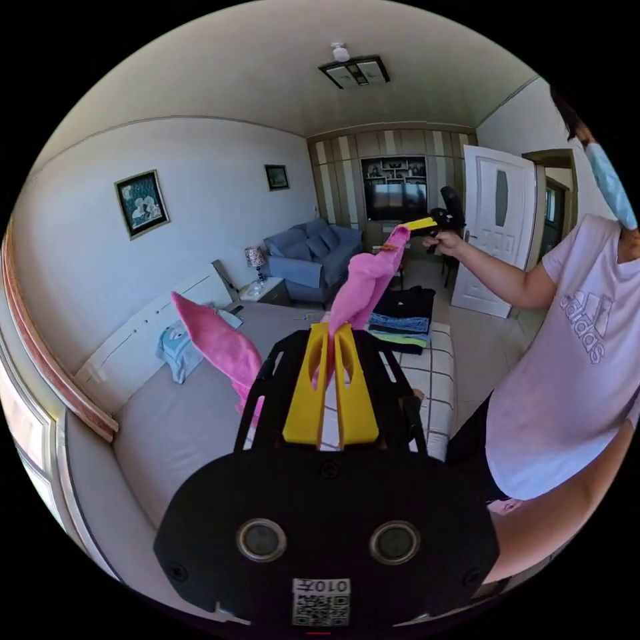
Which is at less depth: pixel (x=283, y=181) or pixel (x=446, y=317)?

pixel (x=446, y=317)

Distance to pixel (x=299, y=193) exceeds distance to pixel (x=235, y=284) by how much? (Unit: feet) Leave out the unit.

3.0

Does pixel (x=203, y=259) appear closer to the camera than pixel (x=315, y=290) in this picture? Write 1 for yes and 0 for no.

1

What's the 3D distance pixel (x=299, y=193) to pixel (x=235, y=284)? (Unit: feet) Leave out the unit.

8.3

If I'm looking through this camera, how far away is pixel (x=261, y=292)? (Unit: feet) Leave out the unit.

8.2

